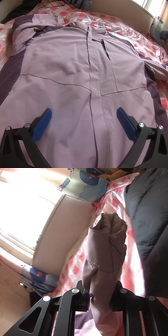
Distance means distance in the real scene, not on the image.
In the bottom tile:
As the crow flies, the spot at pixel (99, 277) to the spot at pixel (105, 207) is 54.9 centimetres.
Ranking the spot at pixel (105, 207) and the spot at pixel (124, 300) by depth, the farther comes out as the spot at pixel (105, 207).
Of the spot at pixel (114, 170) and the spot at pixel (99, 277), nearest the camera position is the spot at pixel (99, 277).
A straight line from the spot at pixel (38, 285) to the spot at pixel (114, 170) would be 162.3 centimetres long.
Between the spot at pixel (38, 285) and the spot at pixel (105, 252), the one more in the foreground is the spot at pixel (105, 252).
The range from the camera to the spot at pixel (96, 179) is 70.8 centimetres.
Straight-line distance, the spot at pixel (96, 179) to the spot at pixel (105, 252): 94.2 centimetres.
